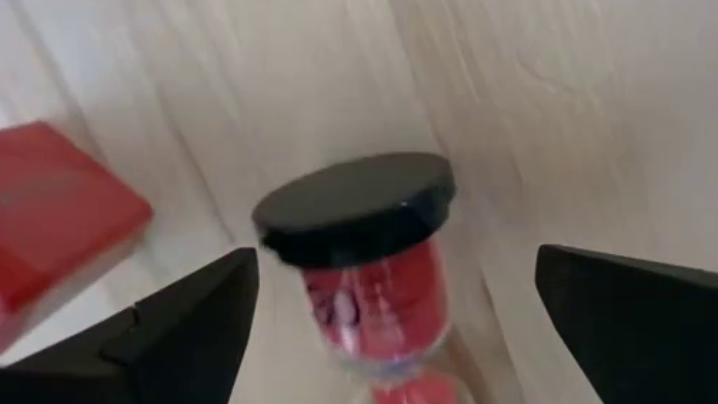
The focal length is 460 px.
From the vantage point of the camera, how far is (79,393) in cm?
5.0

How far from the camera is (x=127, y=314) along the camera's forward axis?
0.073m

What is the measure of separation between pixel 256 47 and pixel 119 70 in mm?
40

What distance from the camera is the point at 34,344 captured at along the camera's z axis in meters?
0.167

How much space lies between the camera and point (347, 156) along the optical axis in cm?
12.7

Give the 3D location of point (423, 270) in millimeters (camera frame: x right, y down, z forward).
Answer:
(14, 15, 105)

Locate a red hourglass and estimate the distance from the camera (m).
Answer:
[364,277], 0.100 m

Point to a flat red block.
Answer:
(3, 226)

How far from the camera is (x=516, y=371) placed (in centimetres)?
14.4

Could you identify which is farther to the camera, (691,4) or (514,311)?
(514,311)

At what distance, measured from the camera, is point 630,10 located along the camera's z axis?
10.6cm

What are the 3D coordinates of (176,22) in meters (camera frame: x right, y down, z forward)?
(-0.048, -0.047, 0.121)

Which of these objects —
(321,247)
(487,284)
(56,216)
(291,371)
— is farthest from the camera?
(291,371)

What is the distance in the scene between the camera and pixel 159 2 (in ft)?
0.393

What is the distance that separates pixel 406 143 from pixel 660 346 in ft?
0.241

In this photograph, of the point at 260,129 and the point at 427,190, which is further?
the point at 260,129

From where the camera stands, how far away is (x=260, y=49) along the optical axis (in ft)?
0.396

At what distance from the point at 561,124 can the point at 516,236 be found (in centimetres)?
3.2

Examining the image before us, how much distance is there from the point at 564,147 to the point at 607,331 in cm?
5.3
